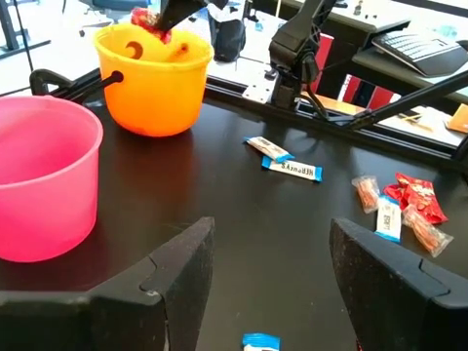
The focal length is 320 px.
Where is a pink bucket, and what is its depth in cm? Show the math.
Pixel: (9, 147)
Edge pixels: (10, 97), (10, 260)
Span in the image = 260 − 97 = 163 px
Physical span ≈ 16.5 cm
Depth = focal length × physical span / span in the image = 320 × 16.5 / 163 = 32.4 cm
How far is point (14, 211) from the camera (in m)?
0.25
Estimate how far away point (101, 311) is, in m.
0.04
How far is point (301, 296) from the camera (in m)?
0.33
